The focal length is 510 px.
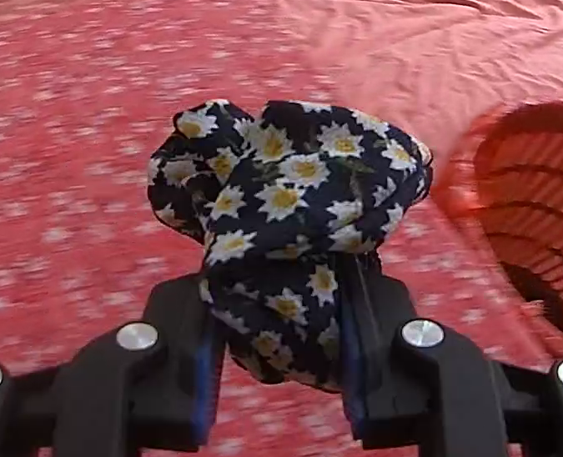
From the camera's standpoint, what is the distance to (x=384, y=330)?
84mm

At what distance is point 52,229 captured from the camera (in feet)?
0.909

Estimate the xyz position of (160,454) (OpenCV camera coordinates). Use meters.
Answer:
(-0.053, 0.104, 0.212)

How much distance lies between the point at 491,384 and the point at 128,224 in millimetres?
247

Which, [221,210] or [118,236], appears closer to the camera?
[221,210]

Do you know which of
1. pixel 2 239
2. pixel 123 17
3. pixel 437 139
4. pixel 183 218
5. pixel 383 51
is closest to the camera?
pixel 183 218

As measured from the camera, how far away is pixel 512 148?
1.416 ft

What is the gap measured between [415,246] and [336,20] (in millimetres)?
743

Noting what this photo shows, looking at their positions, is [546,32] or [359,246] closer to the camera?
[359,246]

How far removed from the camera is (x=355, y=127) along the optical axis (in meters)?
0.110

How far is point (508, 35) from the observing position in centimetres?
92.6

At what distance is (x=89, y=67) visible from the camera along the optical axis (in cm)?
37.0

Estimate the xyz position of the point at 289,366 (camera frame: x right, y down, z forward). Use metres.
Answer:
(0.002, 0.026, 0.095)

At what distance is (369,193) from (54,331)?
201 mm

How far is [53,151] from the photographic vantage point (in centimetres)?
31.2

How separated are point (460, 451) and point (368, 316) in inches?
1.26

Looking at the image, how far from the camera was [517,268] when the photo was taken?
55.2 cm
